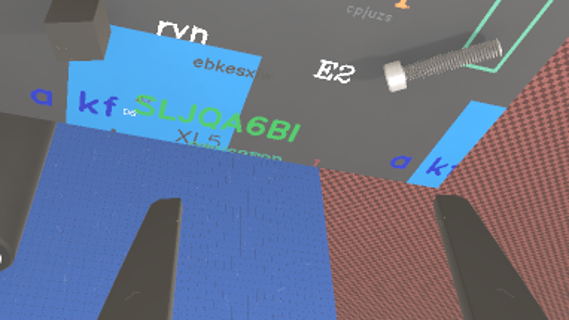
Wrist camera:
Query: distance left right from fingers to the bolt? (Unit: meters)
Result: right 0.110 meters
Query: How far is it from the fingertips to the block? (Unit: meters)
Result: 0.237 meters
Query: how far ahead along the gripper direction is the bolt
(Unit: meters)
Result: 0.207 meters
